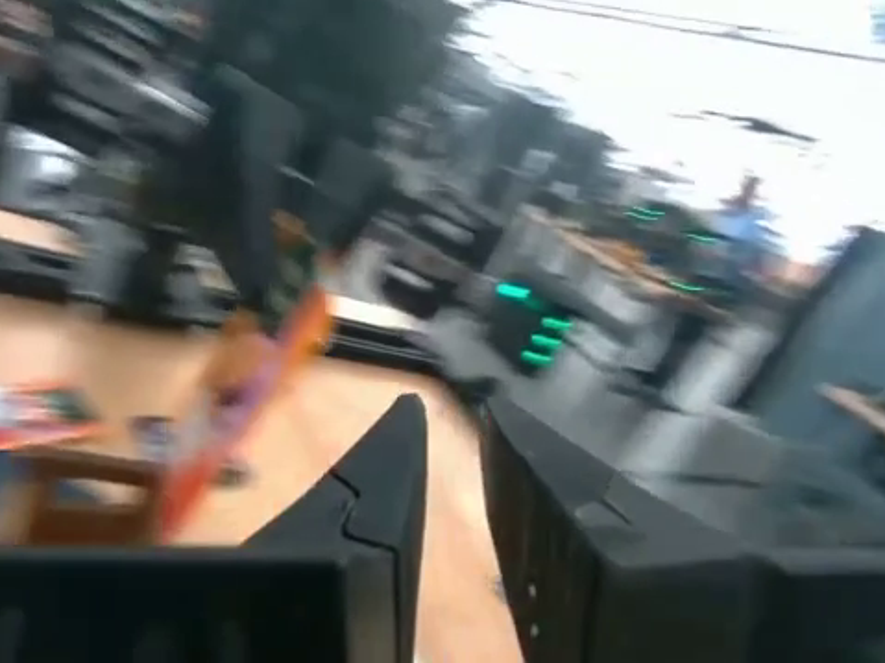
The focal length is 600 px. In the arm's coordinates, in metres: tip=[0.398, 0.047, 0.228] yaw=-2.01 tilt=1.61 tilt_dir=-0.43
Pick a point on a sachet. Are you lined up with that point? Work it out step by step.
Sachet: pixel (254, 386)
Where the gripper would land if lowered vertically: below the image
Error right in the image ~ -0.036 m
Error up in the image ~ 0.035 m
Image right, in the arm's axes = (cos(yaw), sin(yaw)) = (cos(-2.01), sin(-2.01)) = (-0.425, -0.905)
Image up, in the arm's axes = (-sin(yaw), cos(yaw)) = (0.905, -0.425)
Move = error right * image right + error up * image up = -0.036 * (-0.425, -0.905) + 0.035 * (0.905, -0.425) = (0.047, 0.018) m
Target = tip + move = (0.398, 0.047) + (0.047, 0.018) = (0.445, 0.065) m
Length of the move = sqrt(0.047**2 + 0.018**2) = 0.050 m
Lined up (within 0.02 m)? 0.050 >= 0.02, so no
